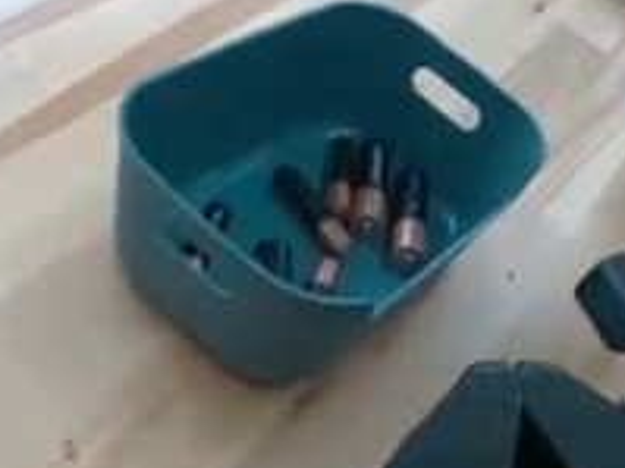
[request] which is deeper the spot at pixel column 124, row 146 or the spot at pixel column 394, row 224
[a] the spot at pixel column 394, row 224 [b] the spot at pixel column 124, row 146
[reply] [a]
[request] How far away does the teal bin seen at column 205, row 259 sit from the point where this was shot?
[a] 3.3 inches [b] 6.3 inches [c] 12.2 inches [d] 23.5 inches
[reply] [c]
[request] Estimate the camera's range to the spot at pixel column 582, row 268.
[a] 47.5 inches [b] 10.3 inches [c] 28.5 inches [d] 17.1 inches
[reply] [d]
[request] Which of the spot at pixel column 431, row 120 or the spot at pixel column 243, row 268 is the shorter distance from the camera?
[a] the spot at pixel column 243, row 268 [b] the spot at pixel column 431, row 120
[reply] [a]
[request] Taking depth into account, what's the distance between the teal bin seen at column 205, row 259 and the spot at pixel column 582, row 76?
[a] 12.3 inches [b] 56.4 inches [c] 26.3 inches
[reply] [a]
[request] Is the distance from the camera to the spot at pixel column 582, row 76 smaller than the distance from the camera to the spot at pixel column 139, row 435?
[a] No [b] Yes
[reply] [a]
[request] Please compute the straight-line distance between the spot at pixel column 243, row 268 and the spot at pixel column 124, row 146.
[a] 3.1 inches [b] 4.6 inches [c] 1.4 inches [d] 2.1 inches
[reply] [d]
